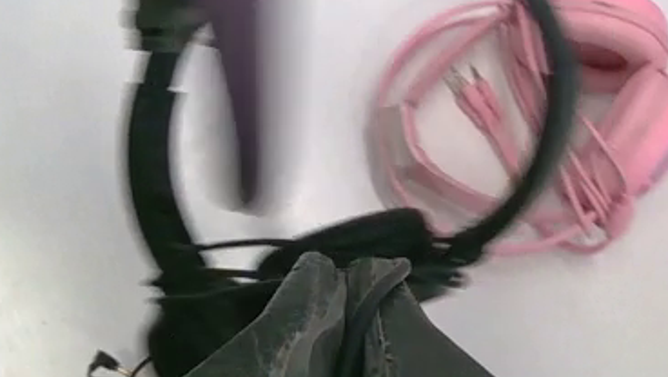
the depth at the point at (102, 352)? A rough figure will do. Write numbers in words. Forty-nine centimetres
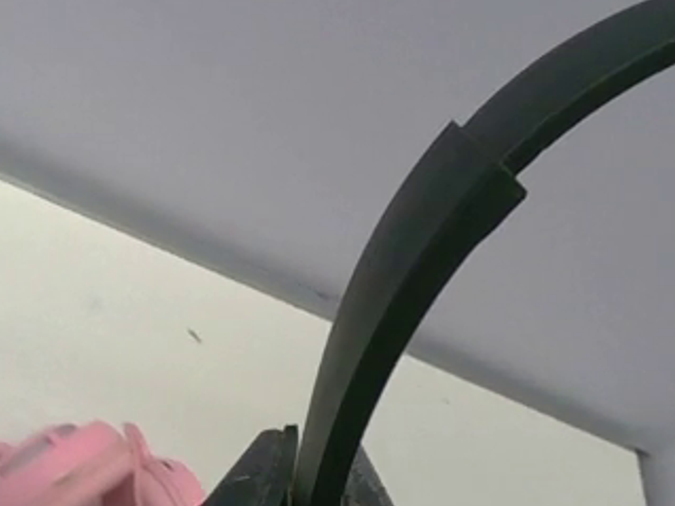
the depth at the point at (439, 94)? A rough figure will do. Write numbers in words. Sixty-five centimetres
